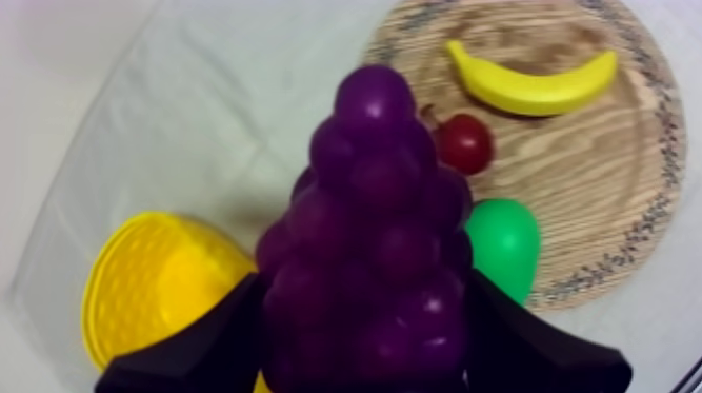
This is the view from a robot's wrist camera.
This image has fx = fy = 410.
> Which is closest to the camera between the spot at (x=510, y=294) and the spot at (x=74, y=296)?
spot at (x=510, y=294)
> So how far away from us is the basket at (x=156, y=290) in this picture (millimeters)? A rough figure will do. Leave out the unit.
409
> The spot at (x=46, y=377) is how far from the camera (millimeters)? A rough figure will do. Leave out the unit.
466
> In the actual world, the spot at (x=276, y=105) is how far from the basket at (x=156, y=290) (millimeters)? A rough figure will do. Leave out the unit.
242
